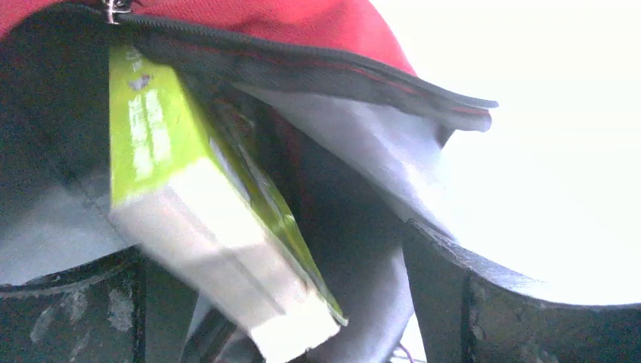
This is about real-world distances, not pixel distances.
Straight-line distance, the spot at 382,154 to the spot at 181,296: 4 inches.
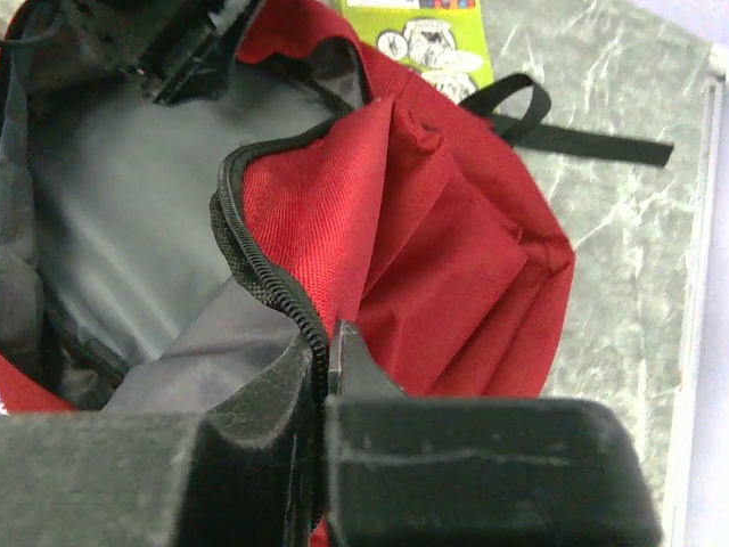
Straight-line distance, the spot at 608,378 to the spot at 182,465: 19 inches.
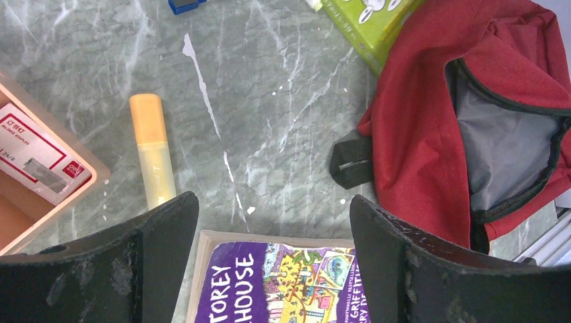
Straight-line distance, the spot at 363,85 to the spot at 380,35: 2 inches.
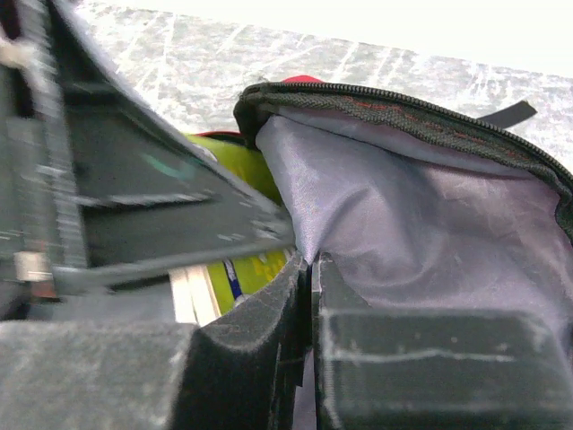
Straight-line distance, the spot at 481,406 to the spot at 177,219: 5 inches.
